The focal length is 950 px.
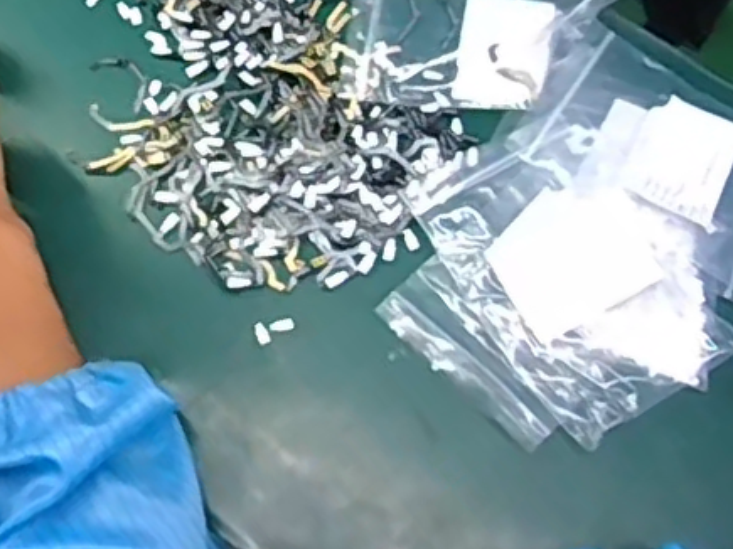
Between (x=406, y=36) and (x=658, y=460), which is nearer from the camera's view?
(x=658, y=460)

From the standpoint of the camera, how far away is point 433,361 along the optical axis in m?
0.44

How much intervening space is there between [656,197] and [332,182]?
0.533ft

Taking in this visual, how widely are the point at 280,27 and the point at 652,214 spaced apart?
0.22m

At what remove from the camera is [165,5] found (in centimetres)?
52.5

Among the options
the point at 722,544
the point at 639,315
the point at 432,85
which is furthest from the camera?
the point at 432,85

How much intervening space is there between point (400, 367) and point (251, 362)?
7.0cm

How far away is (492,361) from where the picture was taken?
44.0 cm

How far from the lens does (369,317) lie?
0.46 m

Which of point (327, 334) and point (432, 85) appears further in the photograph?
point (432, 85)

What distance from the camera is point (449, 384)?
0.45 meters

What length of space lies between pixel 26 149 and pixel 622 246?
310 millimetres

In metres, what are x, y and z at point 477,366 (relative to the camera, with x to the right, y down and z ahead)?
(0.052, 0.043, 0.439)

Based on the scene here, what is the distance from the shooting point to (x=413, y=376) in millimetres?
449

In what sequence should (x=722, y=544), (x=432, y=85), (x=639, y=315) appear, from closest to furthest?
(x=722, y=544)
(x=639, y=315)
(x=432, y=85)

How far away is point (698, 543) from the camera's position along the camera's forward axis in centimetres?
41.7

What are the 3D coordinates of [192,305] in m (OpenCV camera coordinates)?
(-0.083, 0.015, 0.463)

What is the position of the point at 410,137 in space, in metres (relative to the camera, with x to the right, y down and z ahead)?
(0.023, -0.071, 0.490)

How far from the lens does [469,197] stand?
0.47m

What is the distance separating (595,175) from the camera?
18.68 inches

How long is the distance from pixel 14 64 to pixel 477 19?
0.829 ft

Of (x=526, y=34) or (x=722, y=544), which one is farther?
(x=526, y=34)

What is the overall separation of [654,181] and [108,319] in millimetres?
277
